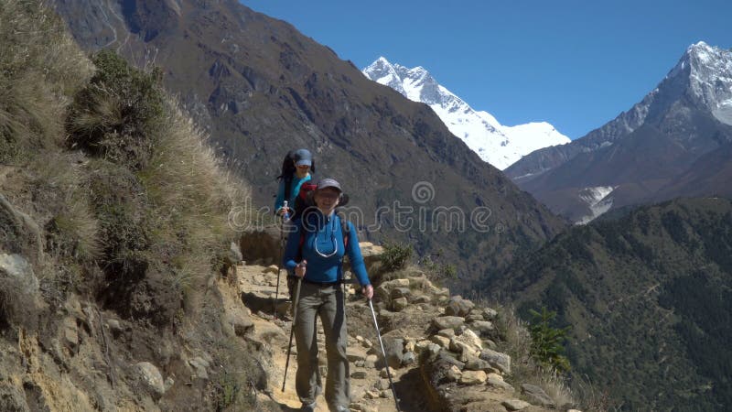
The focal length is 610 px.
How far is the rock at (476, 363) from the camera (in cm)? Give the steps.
Endpoints: (464, 365), (490, 366)
Actual span ~ 33.9 cm
Span in pixels = sqrt((490 - 464)**2 + (366 - 365)**2) = 26 px
Distance = focal length * actual span / span in pixels = 610 * 33.9 / 26 = 795.3 cm
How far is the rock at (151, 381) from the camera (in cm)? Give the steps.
Endpoints: (141, 361), (162, 395)
Actual span ~ 30.1 cm
Span in pixels = sqrt((162 - 141)**2 + (395 - 361)**2) = 40 px
Distance = focal length * actual span / span in pixels = 610 * 30.1 / 40 = 459.0 cm
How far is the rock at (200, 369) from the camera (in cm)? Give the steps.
Endpoints: (198, 356), (198, 378)
Actual span ~ 18.0 cm
Span in pixels = 378 - 356 = 22 px
Distance = focal length * actual span / span in pixels = 610 * 18.0 / 22 = 499.1 cm
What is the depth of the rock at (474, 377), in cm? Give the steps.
Endpoints: (459, 378), (487, 378)
Actual span ~ 34.4 cm
Span in pixels = 487 - 459 = 28 px
Distance = focal length * actual span / span in pixels = 610 * 34.4 / 28 = 749.4 cm
